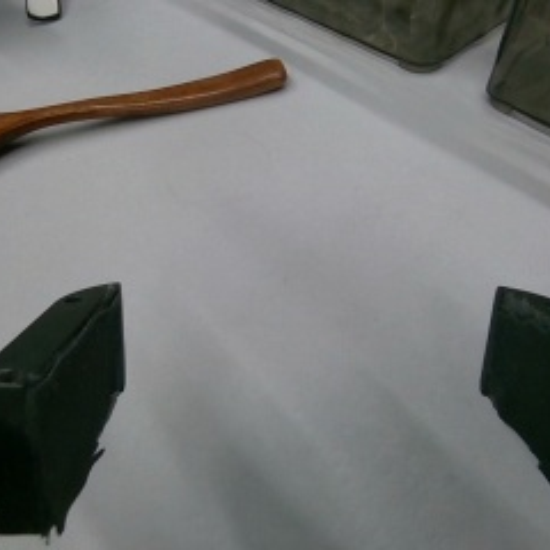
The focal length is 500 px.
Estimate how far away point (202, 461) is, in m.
0.119
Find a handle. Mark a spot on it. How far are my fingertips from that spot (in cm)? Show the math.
Where the fingertips would meet: pixel (293, 304), depth ≈ 11.2 cm
Handle: pixel (255, 79), depth ≈ 20.1 cm
Ahead = object depth - fingertip depth = 20.1 - 11.2 = 8.9 cm
Right of the fingertips ≈ -0.8 cm
Down from the fingertips ≈ -8.6 cm
Straight-line distance = √(ahead² + right² + down²) = √(8.9² + (-0.8)² + (-8.6)²) = 12.4 cm
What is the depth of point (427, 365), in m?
0.127
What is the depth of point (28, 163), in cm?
19.5
